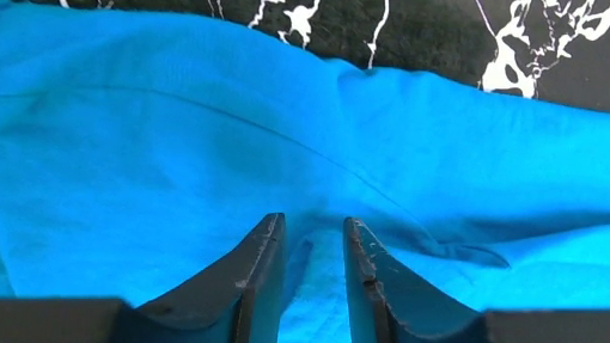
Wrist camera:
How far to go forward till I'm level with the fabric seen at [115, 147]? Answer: ~1.0 centimetres.
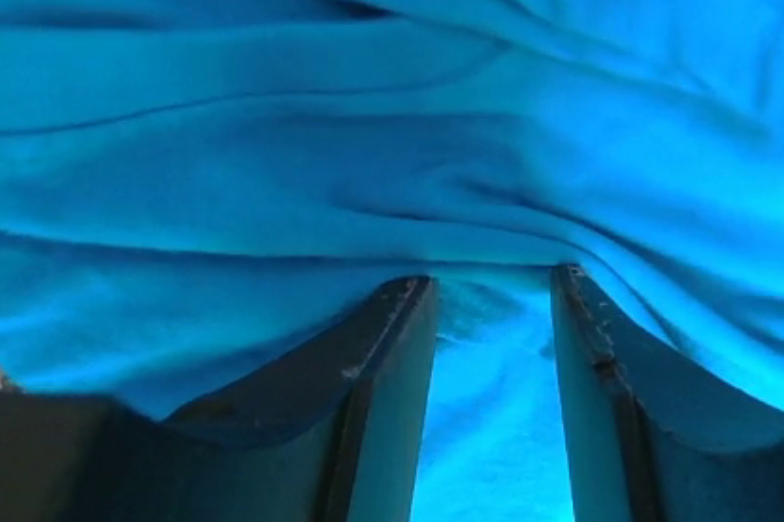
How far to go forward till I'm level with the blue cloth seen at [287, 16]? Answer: ~1.2 centimetres.
